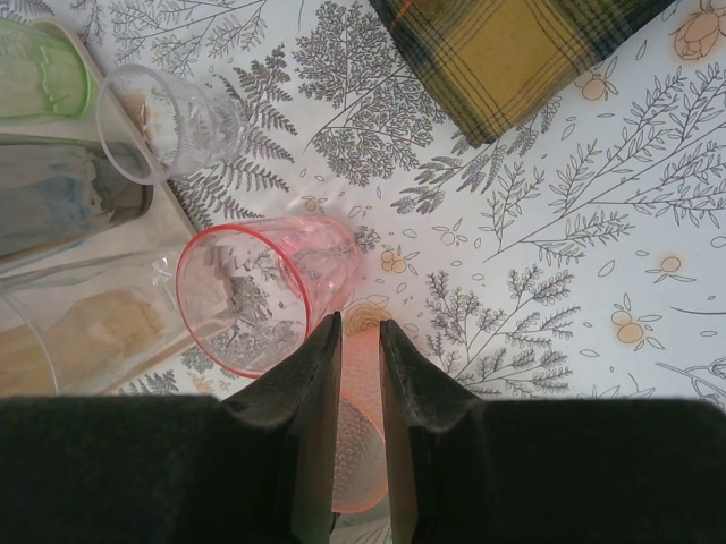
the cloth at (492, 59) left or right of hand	right
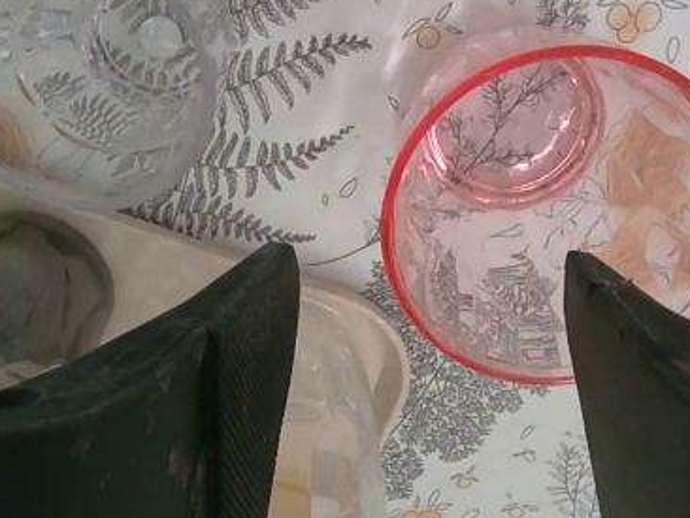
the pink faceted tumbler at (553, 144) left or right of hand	right
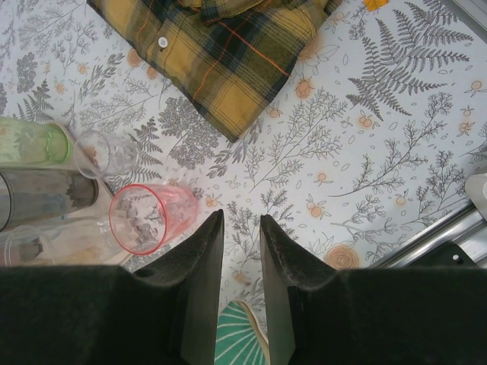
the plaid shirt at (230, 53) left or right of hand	left
